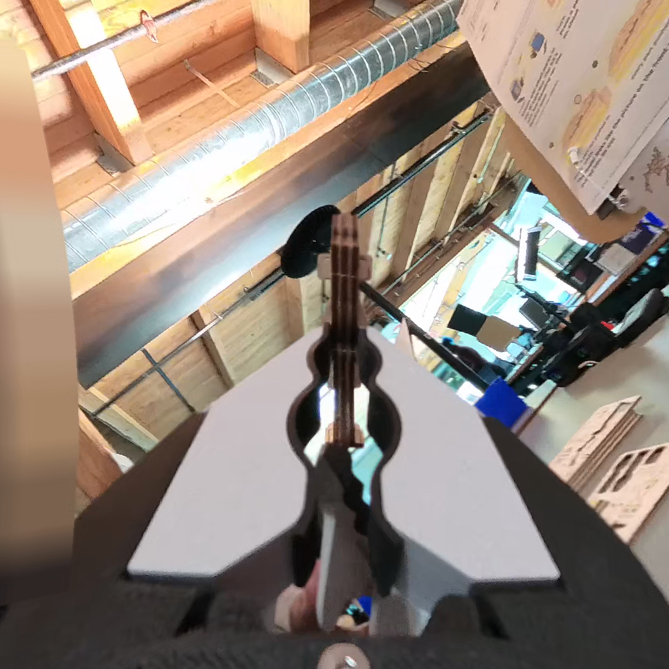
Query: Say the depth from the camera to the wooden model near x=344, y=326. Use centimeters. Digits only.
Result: 14.1
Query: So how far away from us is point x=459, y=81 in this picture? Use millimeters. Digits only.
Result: 3731
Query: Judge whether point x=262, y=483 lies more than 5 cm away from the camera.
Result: yes
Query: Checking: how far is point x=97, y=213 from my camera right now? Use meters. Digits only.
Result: 2.202
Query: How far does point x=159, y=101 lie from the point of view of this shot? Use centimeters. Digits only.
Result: 293.0
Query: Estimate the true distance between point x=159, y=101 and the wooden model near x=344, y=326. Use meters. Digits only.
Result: 3.323
